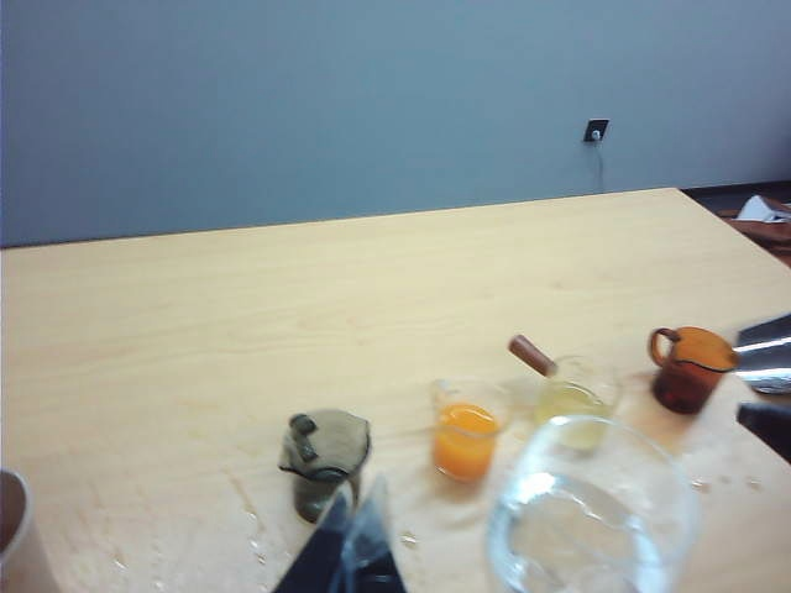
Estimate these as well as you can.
If this image were shown on a transparent display and viewed from its front, is the cup to the left or right of the orange juice?
Answer:
Right
In image pixel coordinates, with x growing rightward, does the orange juice have a larger x value than the cup?
Answer:
No
